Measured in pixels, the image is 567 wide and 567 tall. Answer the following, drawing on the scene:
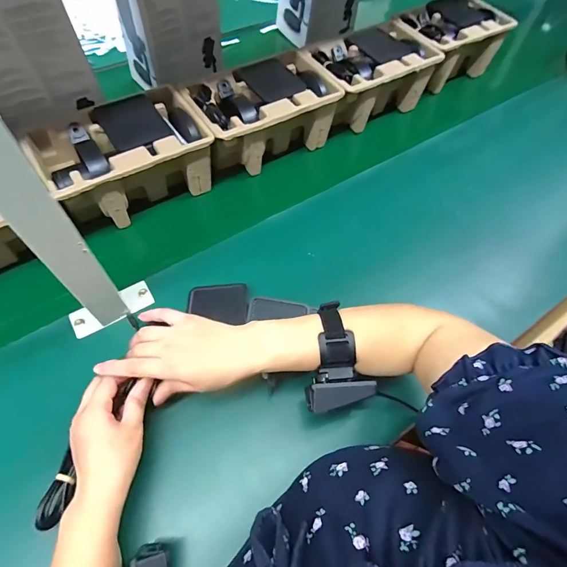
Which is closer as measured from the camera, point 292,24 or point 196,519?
point 196,519

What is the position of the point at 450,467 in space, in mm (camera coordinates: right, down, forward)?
(102, 112, 220)

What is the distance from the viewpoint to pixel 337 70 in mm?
610

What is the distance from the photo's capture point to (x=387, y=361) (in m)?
0.364

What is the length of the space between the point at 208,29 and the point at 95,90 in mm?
242

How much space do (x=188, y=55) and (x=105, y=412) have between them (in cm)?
62.3

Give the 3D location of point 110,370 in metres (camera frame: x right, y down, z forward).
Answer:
(-0.171, 0.086, 0.359)

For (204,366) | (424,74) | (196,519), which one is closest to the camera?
(204,366)

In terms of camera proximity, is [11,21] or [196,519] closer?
[196,519]

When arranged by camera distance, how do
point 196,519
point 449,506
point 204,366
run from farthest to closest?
point 196,519
point 204,366
point 449,506

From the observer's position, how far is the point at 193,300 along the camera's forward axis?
1.570 feet

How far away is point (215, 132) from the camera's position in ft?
1.676

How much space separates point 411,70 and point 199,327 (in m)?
0.586

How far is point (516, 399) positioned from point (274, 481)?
0.908 feet

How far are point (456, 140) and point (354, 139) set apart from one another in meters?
0.188

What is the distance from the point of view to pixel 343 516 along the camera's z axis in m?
0.227

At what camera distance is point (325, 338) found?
35.4 cm

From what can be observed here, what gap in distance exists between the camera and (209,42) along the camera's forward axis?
2.193 ft

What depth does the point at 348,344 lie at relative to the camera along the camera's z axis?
1.154ft

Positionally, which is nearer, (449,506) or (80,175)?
(449,506)

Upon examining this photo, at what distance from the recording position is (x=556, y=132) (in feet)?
2.251

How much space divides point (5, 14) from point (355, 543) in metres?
0.669

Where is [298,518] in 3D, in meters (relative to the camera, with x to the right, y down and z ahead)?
(0.010, 0.158, 0.243)
